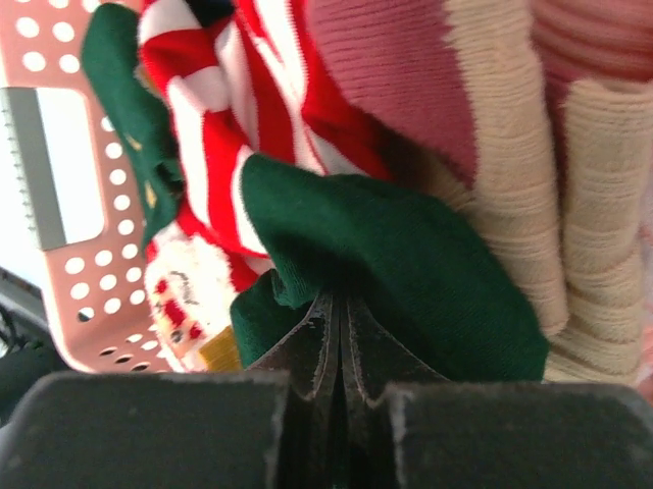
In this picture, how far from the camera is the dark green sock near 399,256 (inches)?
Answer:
~3.6 in.
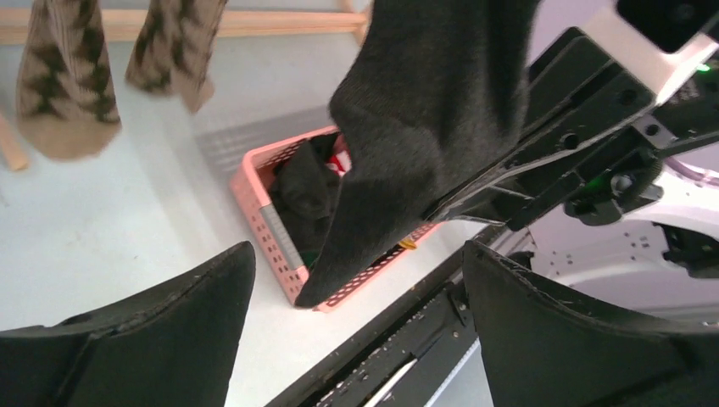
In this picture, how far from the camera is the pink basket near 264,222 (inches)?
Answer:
~17.4 in.
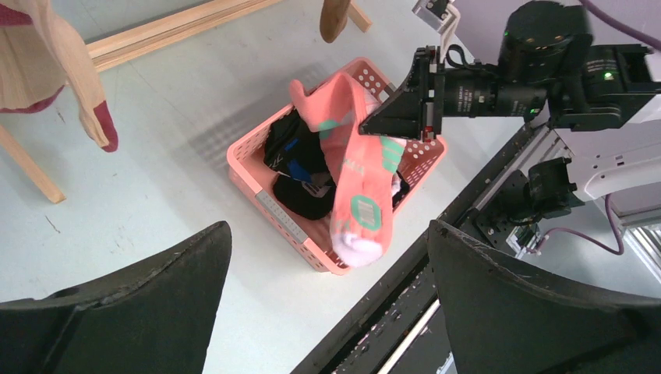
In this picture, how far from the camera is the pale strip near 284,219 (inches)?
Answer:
~15.7 in.
